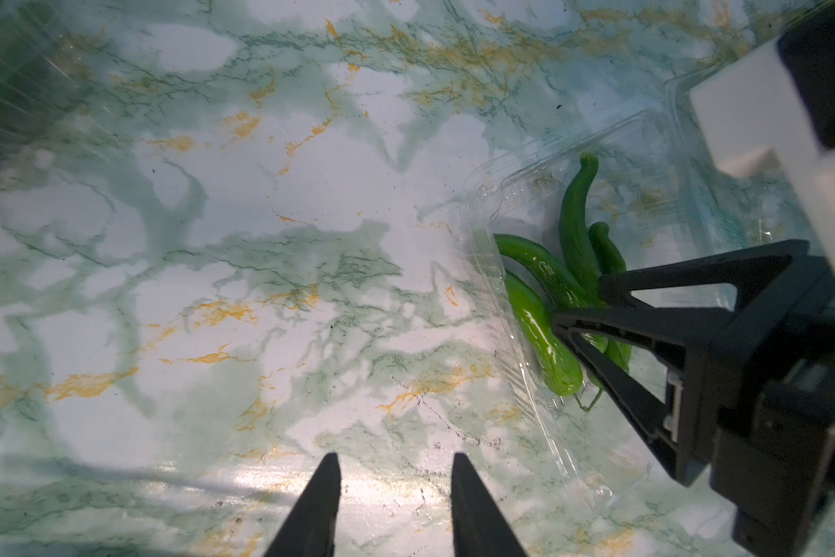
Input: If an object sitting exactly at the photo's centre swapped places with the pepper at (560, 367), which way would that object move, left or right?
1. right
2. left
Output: 1
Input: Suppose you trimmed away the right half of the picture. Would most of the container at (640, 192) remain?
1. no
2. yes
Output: 1
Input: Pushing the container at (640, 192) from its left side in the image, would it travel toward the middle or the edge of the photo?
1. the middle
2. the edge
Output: 2
